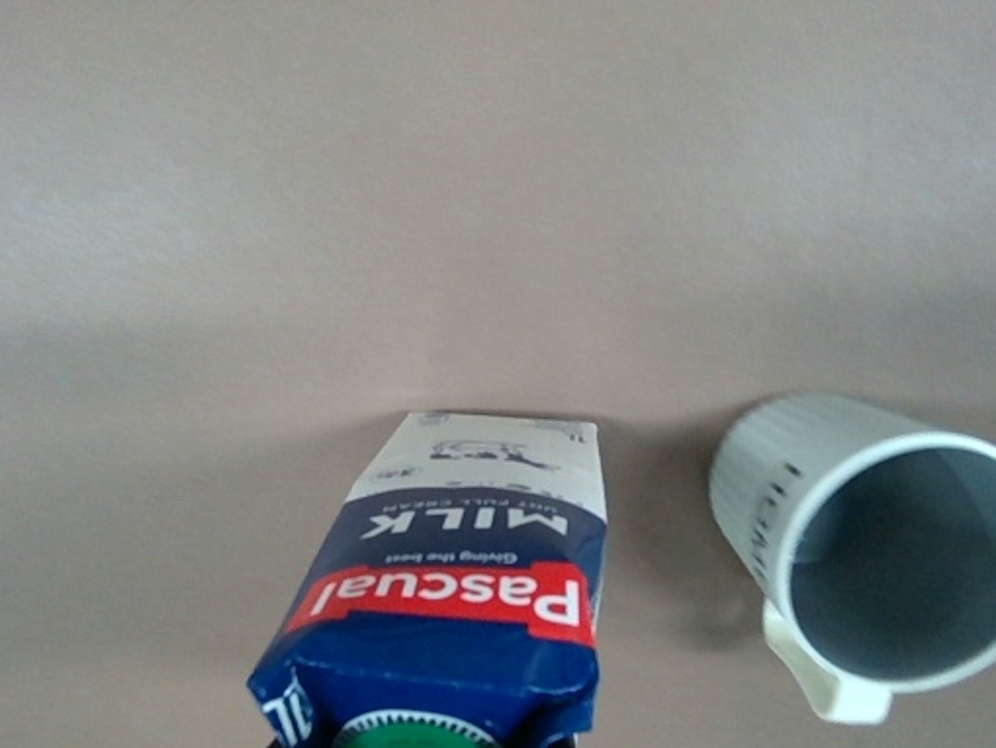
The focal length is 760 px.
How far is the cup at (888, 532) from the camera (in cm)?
26.4
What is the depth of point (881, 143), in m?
0.28
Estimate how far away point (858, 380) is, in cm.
30.6
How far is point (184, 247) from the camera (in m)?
0.30
